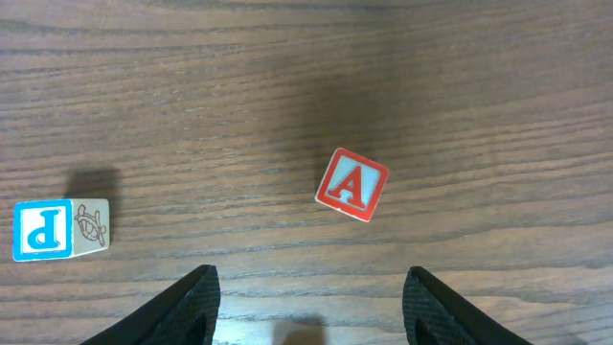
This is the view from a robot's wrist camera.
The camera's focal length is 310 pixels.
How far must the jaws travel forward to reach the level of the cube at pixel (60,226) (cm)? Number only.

5.5

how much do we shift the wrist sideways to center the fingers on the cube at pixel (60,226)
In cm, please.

left 12.3

